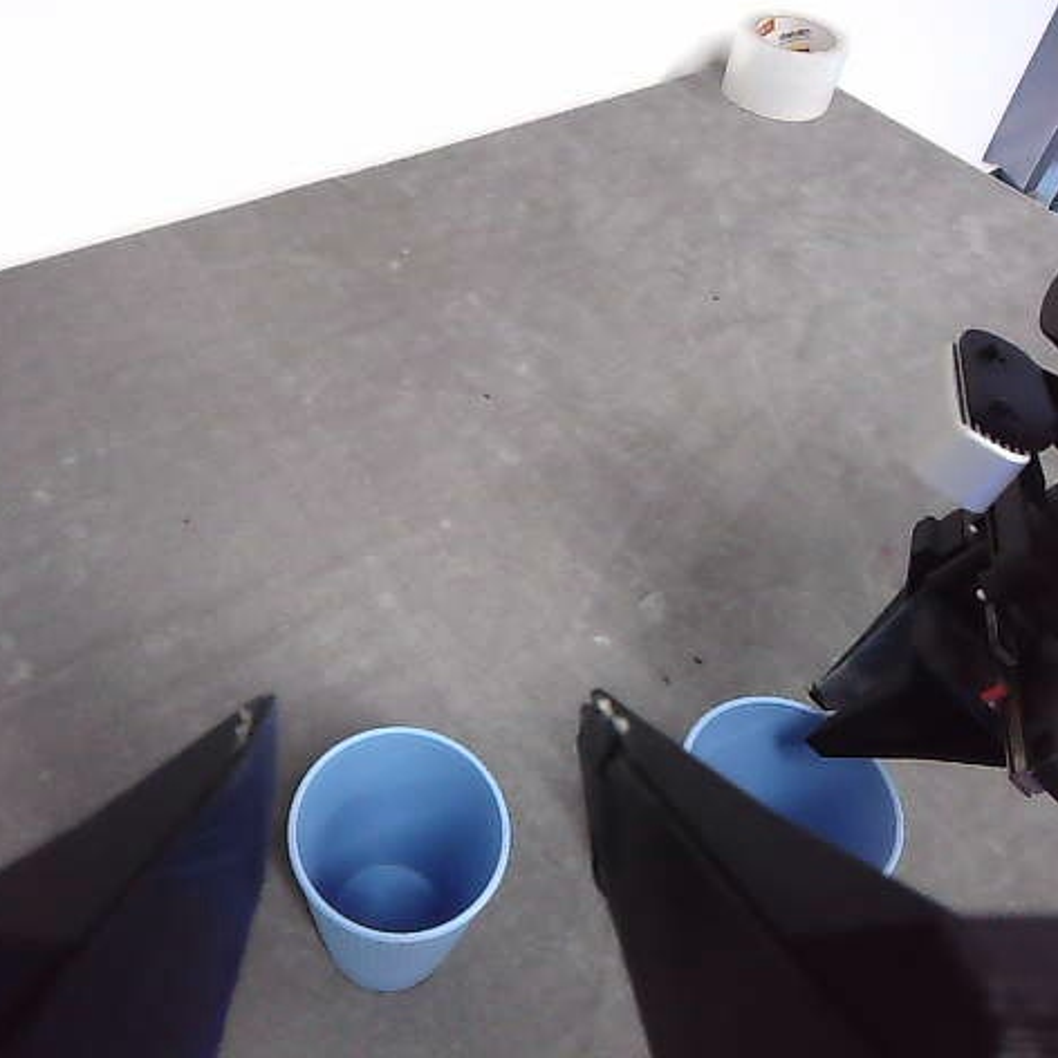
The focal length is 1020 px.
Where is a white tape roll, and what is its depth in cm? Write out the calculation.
Pixel: (785, 66)
Opposite edges: (729, 50), (836, 83)
Span in pixels = √((836 − 729)² + (83 − 50)²) = 112 px
Physical span ≈ 10.8 cm
Depth = focal length × physical span / span in pixels = 1020 × 10.8 / 112 = 98.4 cm
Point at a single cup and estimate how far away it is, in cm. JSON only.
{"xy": [397, 859], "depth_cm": 48.0}
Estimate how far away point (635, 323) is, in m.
0.775
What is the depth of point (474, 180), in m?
0.891
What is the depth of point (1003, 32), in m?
1.254
